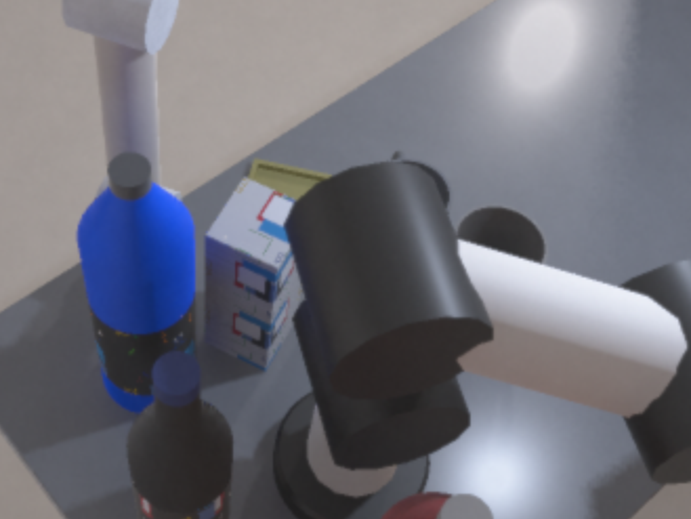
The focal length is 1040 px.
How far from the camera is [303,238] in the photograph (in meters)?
0.644

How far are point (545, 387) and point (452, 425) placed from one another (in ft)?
0.329

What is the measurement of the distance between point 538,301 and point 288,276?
288 millimetres

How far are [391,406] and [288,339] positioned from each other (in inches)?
12.04

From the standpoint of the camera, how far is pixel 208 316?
36.90 inches

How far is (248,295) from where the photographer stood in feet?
2.866

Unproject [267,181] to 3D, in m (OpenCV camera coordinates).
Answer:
(-0.082, -0.081, 1.089)

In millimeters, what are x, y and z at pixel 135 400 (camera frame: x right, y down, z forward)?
(-187, 125, 914)

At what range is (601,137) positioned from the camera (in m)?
1.175

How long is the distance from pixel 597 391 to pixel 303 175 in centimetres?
50.4

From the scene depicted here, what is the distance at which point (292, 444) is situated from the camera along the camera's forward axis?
0.903 meters

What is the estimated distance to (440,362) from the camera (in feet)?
2.116

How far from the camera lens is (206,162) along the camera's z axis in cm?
205.5

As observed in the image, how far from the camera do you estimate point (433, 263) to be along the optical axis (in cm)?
61.3

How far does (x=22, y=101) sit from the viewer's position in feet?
6.845

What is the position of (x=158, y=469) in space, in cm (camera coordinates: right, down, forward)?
(-12.7, 14.3, 69.9)
